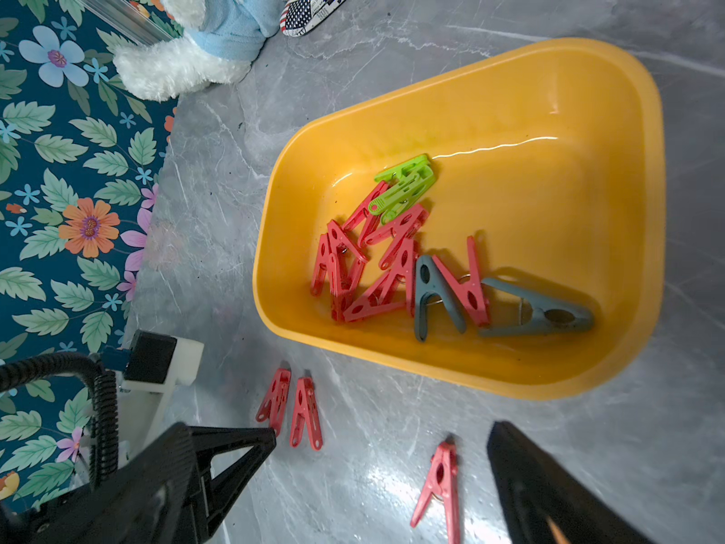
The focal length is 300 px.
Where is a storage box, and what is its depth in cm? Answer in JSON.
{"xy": [647, 188], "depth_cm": 12.1}
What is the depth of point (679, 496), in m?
0.14
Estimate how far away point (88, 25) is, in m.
0.55
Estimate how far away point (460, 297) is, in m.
0.21
